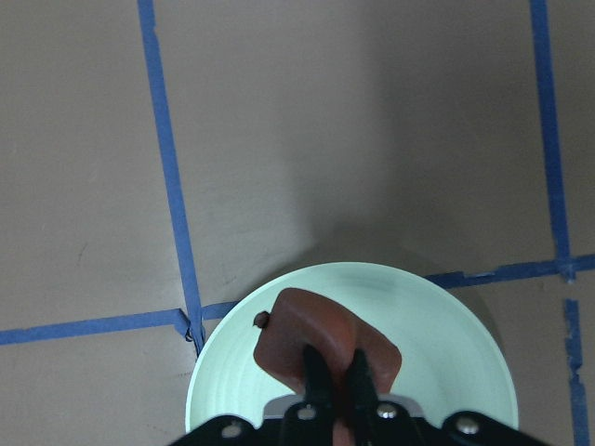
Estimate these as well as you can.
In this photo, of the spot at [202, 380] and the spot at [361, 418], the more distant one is the spot at [202, 380].
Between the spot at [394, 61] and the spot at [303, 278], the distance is 0.144 m.
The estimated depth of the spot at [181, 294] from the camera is 0.285 m.
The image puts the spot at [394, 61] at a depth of 0.266 m.
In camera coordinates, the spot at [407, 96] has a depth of 0.267 m.
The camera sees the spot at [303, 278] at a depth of 0.256 m.
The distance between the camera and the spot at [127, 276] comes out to 0.287 m.
